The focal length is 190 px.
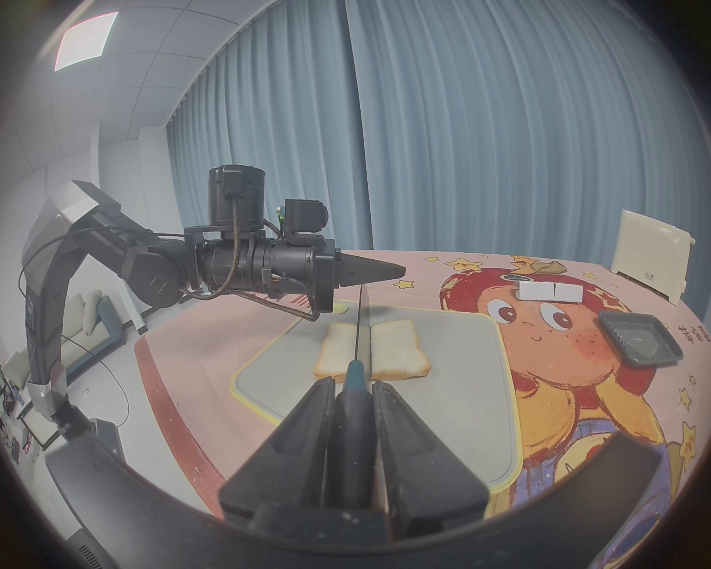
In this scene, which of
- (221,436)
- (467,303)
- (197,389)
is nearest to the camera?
(221,436)

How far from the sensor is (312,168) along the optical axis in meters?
1.091

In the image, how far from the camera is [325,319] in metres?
0.259

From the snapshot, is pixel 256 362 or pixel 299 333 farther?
pixel 299 333

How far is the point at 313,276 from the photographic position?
161 millimetres

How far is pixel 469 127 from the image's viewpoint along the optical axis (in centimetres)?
66.7

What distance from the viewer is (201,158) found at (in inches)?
59.64

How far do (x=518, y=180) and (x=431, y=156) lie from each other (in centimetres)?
44.4

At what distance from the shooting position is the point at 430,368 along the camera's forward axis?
151mm

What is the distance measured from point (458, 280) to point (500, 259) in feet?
0.625

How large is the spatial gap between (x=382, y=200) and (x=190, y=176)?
8.070 feet

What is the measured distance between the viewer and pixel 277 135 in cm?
108.3

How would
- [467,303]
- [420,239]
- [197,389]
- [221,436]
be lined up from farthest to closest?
[420,239] > [467,303] > [197,389] > [221,436]

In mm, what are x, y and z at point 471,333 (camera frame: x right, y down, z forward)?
(130, 56, 193)

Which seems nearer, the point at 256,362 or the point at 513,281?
the point at 256,362

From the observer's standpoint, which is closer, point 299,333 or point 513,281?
point 299,333

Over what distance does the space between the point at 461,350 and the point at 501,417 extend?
0.077 metres

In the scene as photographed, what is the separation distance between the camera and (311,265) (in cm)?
16.8

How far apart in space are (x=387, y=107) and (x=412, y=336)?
113.3cm

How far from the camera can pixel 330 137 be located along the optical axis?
3.083ft

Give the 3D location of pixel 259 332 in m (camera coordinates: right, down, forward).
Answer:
(-0.136, 0.068, 0.252)

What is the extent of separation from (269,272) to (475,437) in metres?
0.205

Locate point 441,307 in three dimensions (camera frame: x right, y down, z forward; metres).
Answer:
(0.121, 0.033, 0.255)
